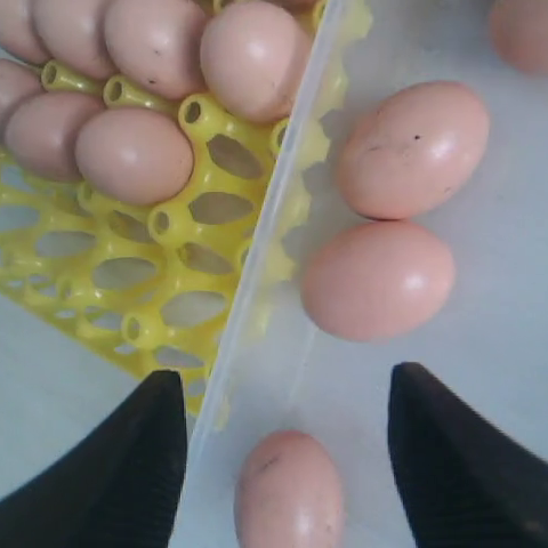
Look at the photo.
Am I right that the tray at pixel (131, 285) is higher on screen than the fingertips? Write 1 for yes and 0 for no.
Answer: 1.
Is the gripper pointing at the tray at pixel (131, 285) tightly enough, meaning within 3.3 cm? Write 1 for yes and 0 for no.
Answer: 0
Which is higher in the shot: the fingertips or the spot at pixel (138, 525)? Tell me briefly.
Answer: The fingertips are higher in the shot.
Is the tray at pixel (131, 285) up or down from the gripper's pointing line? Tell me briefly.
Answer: Go down.
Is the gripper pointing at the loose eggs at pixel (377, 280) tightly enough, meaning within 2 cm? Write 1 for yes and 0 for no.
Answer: 0
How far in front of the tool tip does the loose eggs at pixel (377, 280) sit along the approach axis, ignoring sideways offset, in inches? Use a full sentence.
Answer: The along-axis distance from the fingertips to the loose eggs at pixel (377, 280) works out to 3.0 in.
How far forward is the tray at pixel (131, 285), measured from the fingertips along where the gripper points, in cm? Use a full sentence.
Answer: The approach depth from the fingertips to the tray at pixel (131, 285) is about 15.5 cm.
